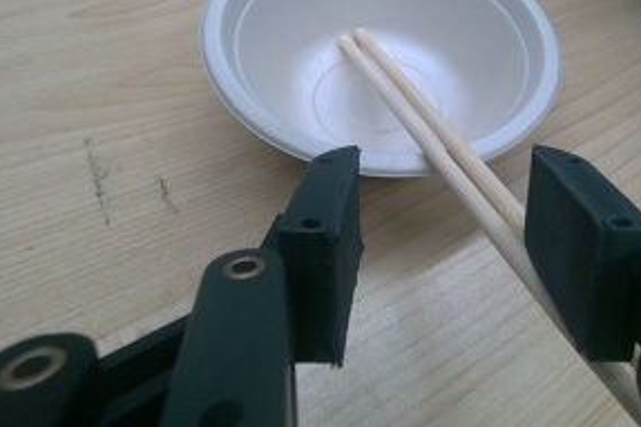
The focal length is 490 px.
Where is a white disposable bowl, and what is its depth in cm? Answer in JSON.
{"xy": [458, 14], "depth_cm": 21.3}
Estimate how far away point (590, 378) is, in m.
0.157
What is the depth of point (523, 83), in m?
0.188
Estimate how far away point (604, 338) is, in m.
0.078
